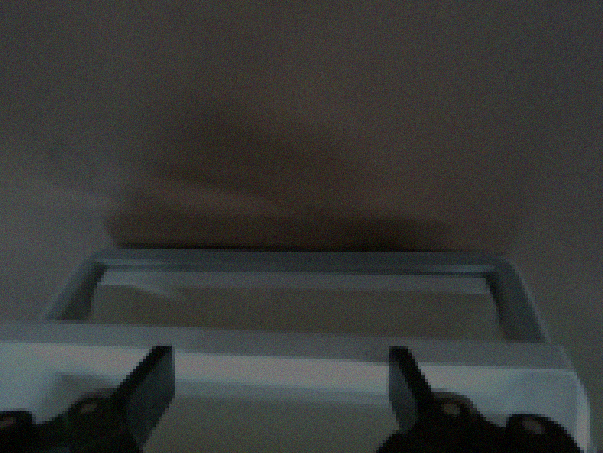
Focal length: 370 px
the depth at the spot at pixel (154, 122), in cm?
18 cm
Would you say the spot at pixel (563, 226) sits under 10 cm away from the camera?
No
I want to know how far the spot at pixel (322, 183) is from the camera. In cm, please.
20 cm
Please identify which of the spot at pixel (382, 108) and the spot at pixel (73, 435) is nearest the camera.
The spot at pixel (73, 435)
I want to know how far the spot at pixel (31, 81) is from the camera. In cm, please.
17 cm
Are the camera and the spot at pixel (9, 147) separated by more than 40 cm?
No
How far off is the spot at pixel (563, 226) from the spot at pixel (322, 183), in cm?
14 cm
